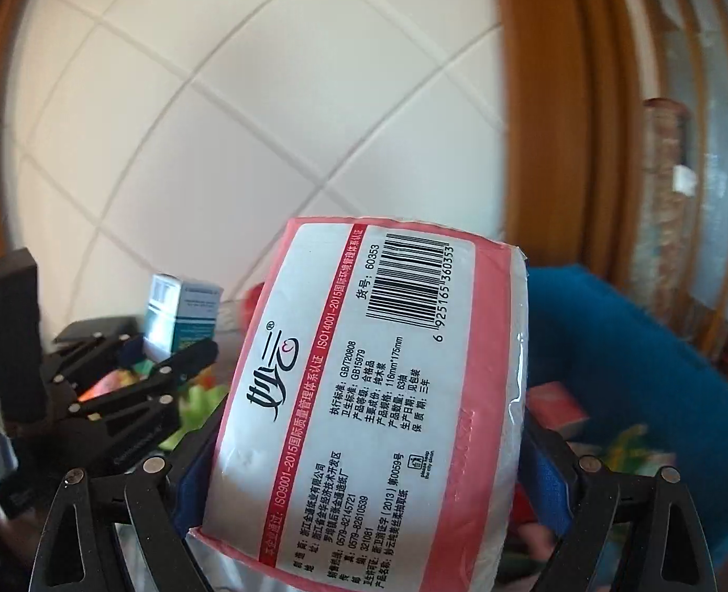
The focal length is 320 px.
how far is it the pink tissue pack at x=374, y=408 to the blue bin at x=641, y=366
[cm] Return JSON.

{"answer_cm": 49.8}

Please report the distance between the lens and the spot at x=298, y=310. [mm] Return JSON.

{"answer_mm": 95}

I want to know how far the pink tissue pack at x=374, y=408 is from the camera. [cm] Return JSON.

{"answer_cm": 8.0}

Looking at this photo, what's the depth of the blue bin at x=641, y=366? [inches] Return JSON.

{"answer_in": 13.6}

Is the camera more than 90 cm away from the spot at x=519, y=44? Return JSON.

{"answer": false}

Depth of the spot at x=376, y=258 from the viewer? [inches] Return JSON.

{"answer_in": 3.9}

